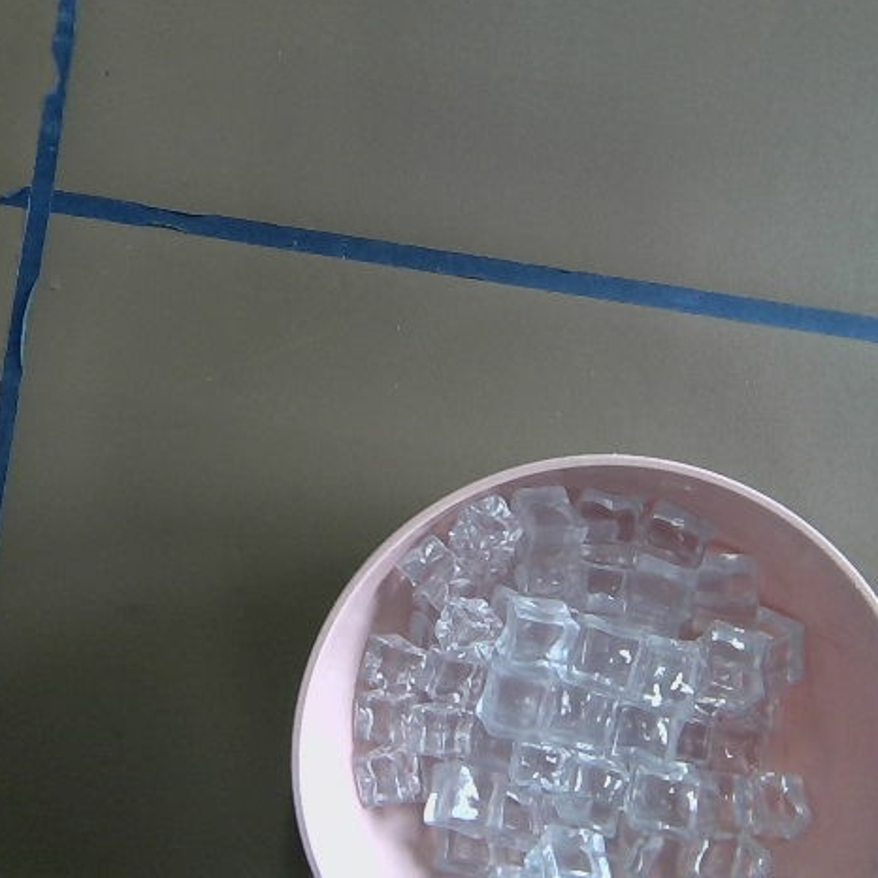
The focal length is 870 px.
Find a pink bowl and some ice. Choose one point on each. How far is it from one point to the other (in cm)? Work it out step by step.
Pink bowl: at (852, 735), depth ~ 30.2 cm
Ice: at (387, 773), depth ~ 33.0 cm
Difference in the image plane ~ 16.4 cm
Depth difference = 33.0 - 30.2 = 2.8 cm
Distance = sqrt(difference in the image plane**2 + depth difference**2) = sqrt(16.4**2 + 2.8**2) = 16.6 cm
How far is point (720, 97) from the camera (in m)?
0.361
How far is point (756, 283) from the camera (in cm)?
36.3
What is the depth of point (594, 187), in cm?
36.6
